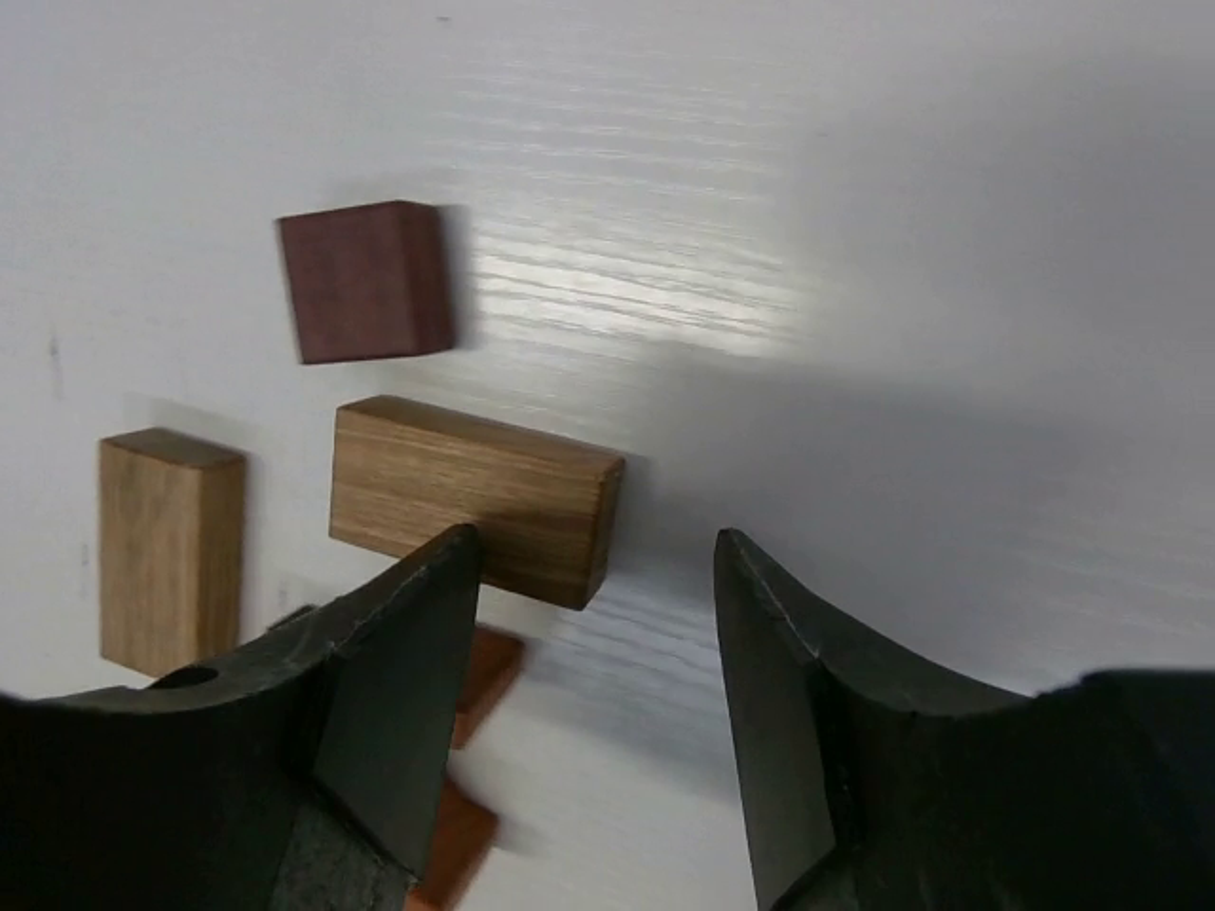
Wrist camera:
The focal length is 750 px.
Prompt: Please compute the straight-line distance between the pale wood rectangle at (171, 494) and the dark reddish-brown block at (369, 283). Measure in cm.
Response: 7.3 cm

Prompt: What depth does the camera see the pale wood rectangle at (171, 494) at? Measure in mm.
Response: 169 mm

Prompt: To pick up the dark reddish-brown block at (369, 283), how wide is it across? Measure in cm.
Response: 3.2 cm

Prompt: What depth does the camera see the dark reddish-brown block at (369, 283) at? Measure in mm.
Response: 145 mm

